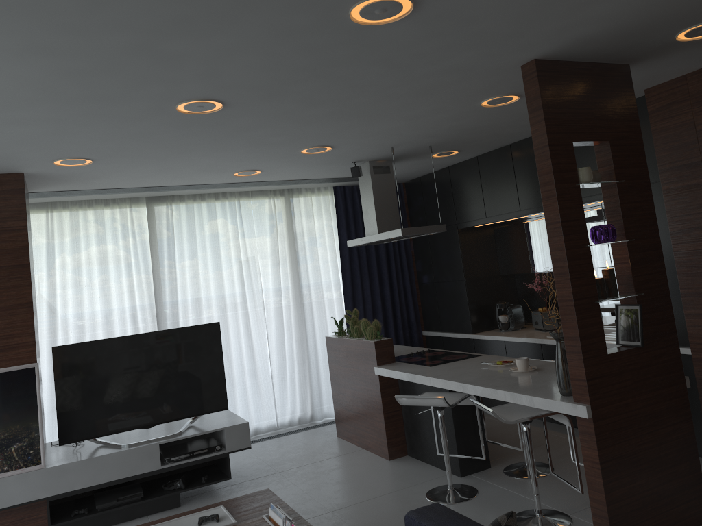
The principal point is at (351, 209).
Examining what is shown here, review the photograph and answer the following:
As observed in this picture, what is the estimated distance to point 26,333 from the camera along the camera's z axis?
13.8ft

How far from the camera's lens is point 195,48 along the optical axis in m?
2.51

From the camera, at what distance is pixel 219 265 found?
628cm

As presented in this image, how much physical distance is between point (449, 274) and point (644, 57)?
3612mm

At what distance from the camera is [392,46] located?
9.04 feet

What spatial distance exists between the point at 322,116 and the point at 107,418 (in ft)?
9.05

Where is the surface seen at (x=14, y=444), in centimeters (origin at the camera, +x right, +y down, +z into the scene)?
(-225, 158, 405)

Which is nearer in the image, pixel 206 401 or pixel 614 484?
pixel 614 484

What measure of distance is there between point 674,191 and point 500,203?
1.91m

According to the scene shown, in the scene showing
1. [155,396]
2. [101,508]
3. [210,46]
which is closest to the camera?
[210,46]

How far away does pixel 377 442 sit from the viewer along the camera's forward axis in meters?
5.10

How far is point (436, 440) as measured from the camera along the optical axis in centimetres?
435

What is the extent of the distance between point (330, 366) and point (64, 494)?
2.52 meters

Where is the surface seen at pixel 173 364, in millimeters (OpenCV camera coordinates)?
(-1390, 1212, 4731)

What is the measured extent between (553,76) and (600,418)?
69.8 inches

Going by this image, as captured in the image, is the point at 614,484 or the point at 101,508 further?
the point at 101,508

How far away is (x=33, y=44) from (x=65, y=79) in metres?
0.39

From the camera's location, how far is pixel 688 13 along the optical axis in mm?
2811

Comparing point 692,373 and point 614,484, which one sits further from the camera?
point 692,373

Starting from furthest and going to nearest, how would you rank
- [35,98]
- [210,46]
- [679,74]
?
[679,74] > [35,98] > [210,46]

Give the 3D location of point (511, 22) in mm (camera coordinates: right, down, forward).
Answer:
(705, -817, 2656)

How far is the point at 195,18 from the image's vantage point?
2.23 metres

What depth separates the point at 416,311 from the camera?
723cm
